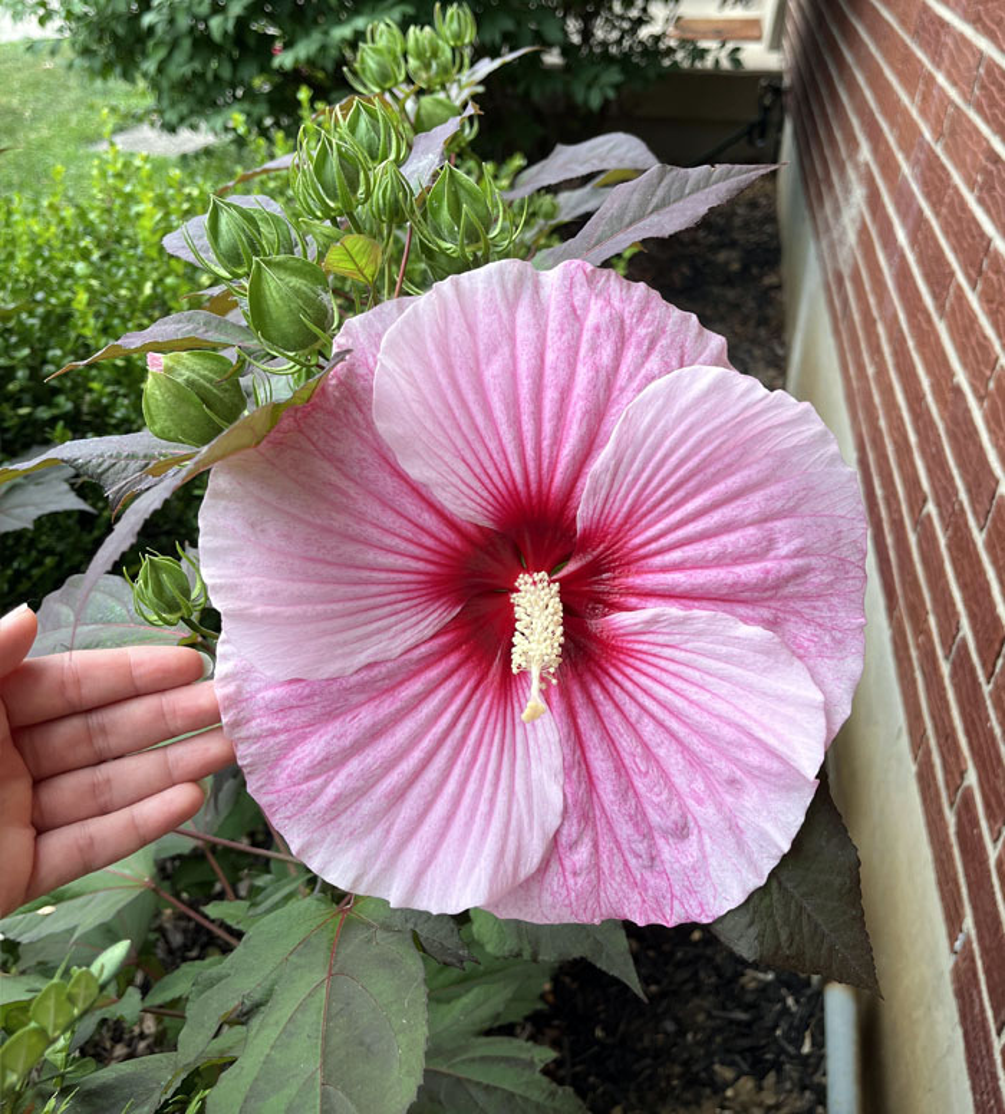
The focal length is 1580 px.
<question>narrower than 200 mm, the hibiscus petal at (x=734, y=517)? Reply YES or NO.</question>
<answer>YES.</answer>
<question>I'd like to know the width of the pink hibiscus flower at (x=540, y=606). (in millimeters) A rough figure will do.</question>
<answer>Approximately 216 mm.</answer>
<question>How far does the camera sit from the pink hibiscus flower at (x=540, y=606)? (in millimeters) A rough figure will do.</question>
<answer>Approximately 531 mm.</answer>
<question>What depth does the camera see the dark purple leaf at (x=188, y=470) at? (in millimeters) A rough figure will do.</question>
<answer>Approximately 480 mm.</answer>
